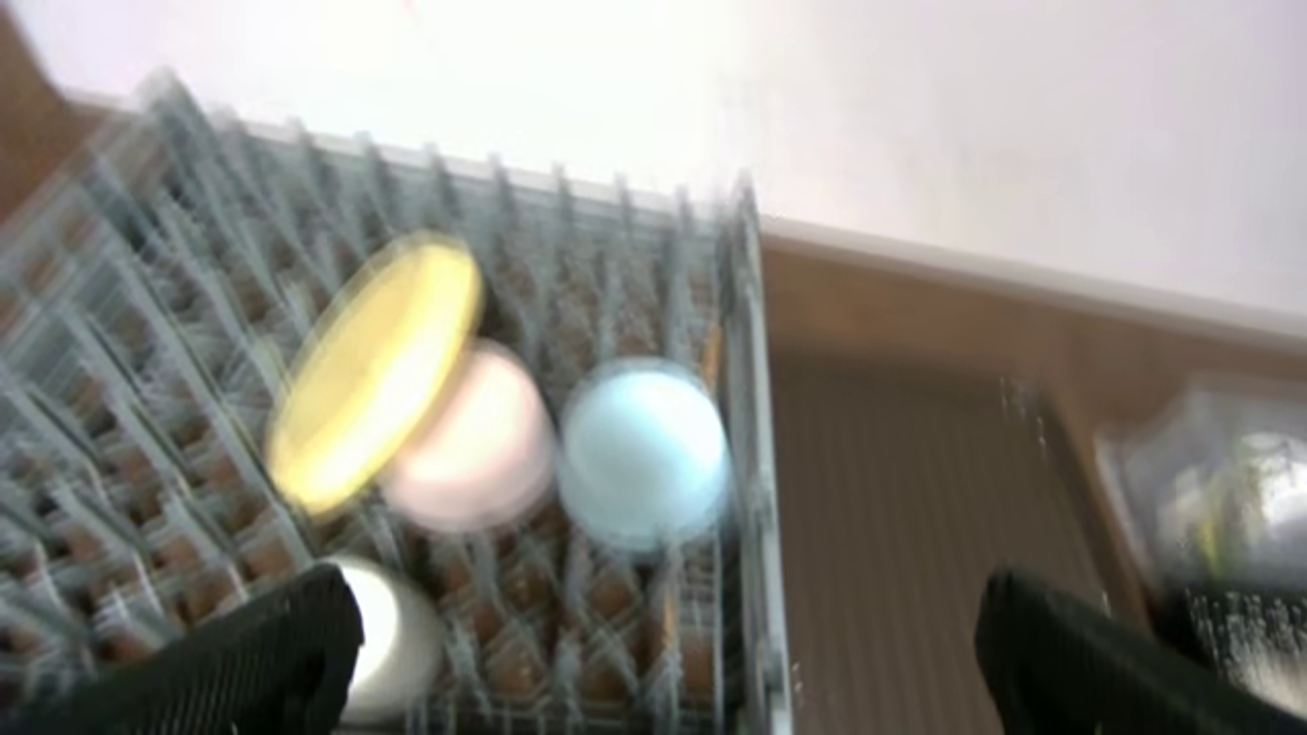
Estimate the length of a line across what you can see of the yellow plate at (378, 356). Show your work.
Physical span ≈ 17.4 cm
Edge pixels: (286, 498), (457, 241)
Apparent span = √((457 − 286)² + (498 − 241)²) = 309 px
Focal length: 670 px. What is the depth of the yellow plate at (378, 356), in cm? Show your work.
Distance = focal length × physical span / apparent span = 670 × 17.4 / 309 = 37.7 cm
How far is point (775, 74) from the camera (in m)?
0.576
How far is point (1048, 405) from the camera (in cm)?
61.0
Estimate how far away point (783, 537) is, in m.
0.490
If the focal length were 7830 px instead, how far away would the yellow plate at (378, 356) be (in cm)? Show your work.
Distance = focal length × physical span / apparent span = 7830 × 17.4 / 309 = 440.9 cm
